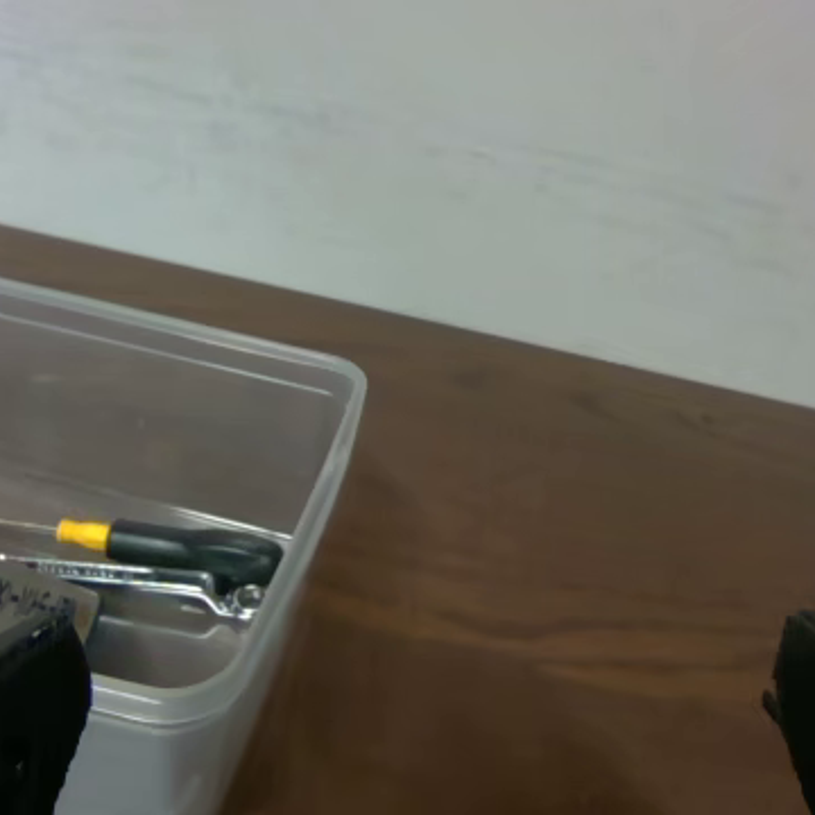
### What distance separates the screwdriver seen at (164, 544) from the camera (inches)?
12.7

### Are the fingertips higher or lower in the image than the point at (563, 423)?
lower

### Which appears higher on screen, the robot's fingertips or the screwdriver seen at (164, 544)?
the screwdriver seen at (164, 544)

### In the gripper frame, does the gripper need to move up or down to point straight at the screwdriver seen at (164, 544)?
down

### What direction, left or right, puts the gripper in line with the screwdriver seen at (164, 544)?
left

